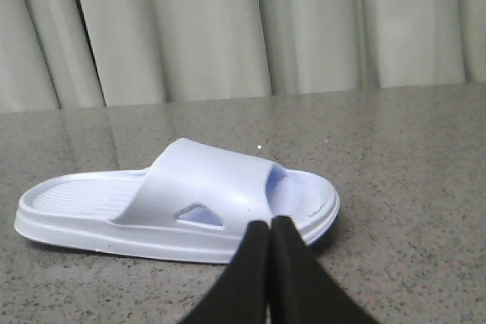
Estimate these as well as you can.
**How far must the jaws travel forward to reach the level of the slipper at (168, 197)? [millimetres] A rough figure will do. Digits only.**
133

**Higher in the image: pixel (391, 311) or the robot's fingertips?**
the robot's fingertips

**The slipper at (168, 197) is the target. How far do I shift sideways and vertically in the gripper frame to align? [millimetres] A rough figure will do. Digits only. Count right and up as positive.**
-64, -56

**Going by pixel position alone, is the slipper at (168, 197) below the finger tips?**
no

